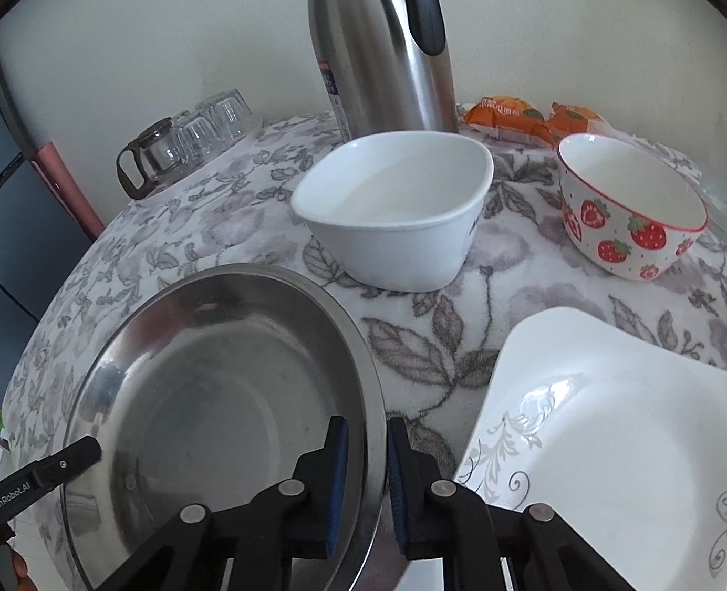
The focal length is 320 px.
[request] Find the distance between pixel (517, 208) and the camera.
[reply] Approximately 8.7 inches
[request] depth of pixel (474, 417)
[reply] Approximately 5.4 inches
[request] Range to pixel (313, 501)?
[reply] Approximately 2.7 inches
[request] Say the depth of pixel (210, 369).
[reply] Approximately 7.4 inches
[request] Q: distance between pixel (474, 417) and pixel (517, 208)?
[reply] Approximately 6.5 inches
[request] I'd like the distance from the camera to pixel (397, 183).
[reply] Approximately 9.1 inches
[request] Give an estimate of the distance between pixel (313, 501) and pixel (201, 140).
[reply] Approximately 20.8 inches
